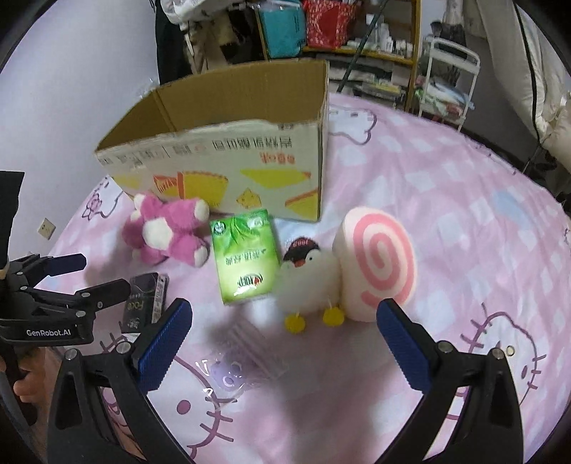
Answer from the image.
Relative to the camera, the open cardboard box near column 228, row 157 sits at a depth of 15.1 centimetres.
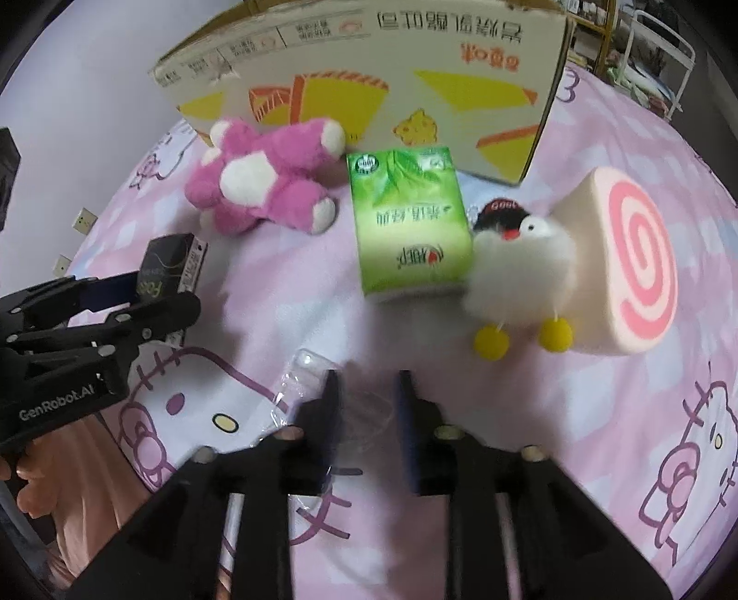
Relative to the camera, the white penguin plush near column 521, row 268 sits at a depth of 10.0 centimetres.
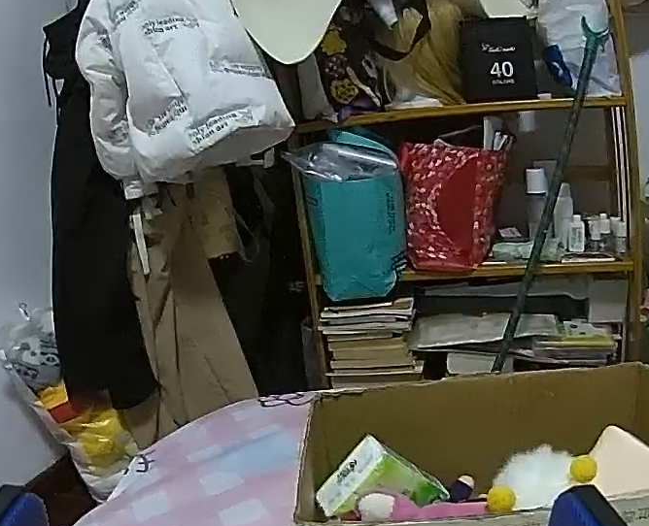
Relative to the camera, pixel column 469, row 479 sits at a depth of 38.9 centimetres.
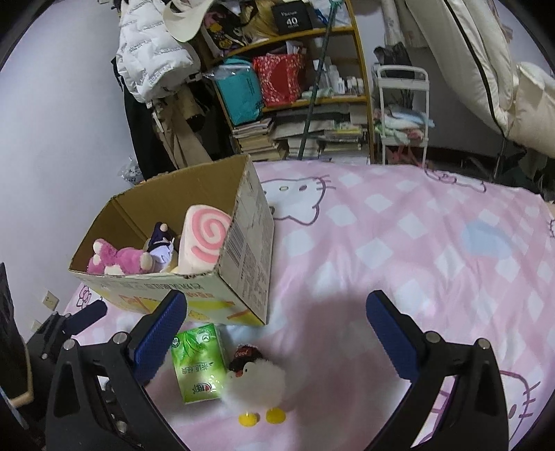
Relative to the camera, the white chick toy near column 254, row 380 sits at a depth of 13.7 centimetres.
